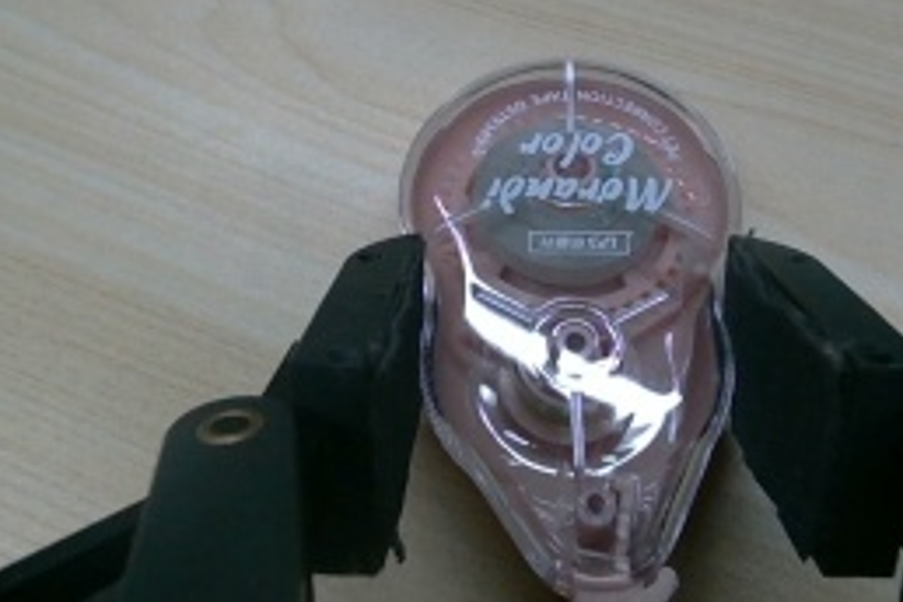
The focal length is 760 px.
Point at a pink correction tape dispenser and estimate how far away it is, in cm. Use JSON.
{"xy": [568, 194], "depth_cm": 9.4}
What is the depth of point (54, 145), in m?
0.138
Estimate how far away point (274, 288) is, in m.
0.124
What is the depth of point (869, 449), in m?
0.069
